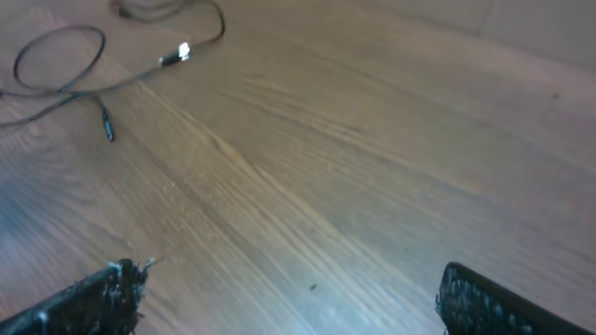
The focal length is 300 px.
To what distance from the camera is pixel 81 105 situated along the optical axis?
48.0 cm

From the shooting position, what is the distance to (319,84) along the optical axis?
1.441 ft

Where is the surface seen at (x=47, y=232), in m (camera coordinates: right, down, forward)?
(-0.295, 0.079, 0.356)

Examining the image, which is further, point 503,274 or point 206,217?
point 206,217

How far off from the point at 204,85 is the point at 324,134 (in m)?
0.22

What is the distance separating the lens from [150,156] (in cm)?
40.1

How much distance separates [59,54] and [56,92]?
123mm

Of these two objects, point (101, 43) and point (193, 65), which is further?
point (101, 43)

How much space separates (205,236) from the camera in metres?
0.33

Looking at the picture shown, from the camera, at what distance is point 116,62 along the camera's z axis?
0.54 metres

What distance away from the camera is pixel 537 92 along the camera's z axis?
1.254 feet

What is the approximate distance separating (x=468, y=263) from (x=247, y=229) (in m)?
0.22

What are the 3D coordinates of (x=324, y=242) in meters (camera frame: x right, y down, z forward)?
(0.029, 0.078, 0.308)

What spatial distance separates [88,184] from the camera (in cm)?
38.8

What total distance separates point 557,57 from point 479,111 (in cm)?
15.2

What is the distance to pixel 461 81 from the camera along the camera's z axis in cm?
41.0

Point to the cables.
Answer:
(105, 122)

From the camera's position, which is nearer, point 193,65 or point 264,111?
point 264,111
